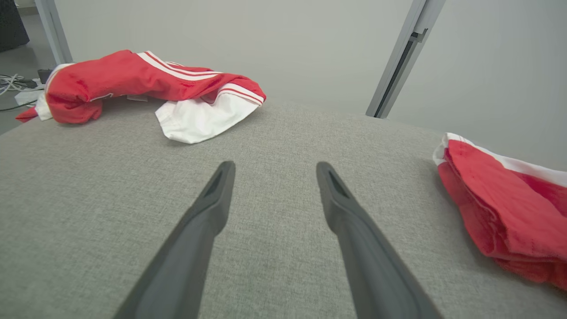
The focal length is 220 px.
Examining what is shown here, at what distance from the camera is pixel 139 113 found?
0.938 feet

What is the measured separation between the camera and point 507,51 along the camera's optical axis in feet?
1.779

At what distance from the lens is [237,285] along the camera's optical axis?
0.139 meters

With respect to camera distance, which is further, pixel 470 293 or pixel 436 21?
pixel 436 21

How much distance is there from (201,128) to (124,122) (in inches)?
4.09

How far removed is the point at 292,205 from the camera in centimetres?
19.2

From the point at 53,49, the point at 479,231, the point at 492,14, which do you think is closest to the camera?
the point at 479,231

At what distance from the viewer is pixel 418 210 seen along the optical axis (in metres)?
0.207

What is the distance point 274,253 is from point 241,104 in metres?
0.191

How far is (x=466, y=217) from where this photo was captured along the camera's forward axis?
0.190 metres

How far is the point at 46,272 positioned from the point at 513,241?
0.309 metres

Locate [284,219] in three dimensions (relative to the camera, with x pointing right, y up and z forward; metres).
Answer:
(0.001, -0.055, 0.179)

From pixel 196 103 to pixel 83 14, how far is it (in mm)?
675

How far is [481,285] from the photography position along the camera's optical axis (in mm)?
157

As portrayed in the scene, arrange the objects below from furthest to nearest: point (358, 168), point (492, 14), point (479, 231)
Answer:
point (492, 14) > point (358, 168) > point (479, 231)

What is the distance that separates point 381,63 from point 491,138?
46.3 cm

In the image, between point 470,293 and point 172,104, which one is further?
point 172,104

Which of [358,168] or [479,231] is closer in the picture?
[479,231]

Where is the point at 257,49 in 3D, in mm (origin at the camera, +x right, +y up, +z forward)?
(-72, 298, 620)

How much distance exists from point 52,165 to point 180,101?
149 mm

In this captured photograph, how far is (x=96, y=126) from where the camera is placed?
254 mm

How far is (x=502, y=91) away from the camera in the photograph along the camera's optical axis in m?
0.600

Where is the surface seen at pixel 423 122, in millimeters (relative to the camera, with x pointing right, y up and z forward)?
(452, 100, 692)
